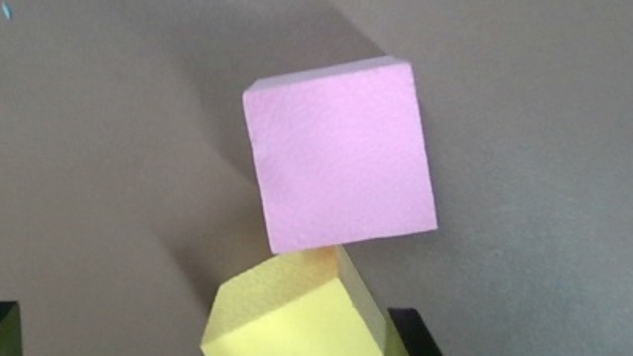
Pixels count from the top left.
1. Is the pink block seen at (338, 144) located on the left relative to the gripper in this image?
no
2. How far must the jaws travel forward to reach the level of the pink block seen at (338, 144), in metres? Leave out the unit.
0.056
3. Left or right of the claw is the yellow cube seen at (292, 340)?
right
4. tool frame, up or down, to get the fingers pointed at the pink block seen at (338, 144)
up
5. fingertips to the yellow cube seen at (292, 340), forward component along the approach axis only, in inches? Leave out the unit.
2.5
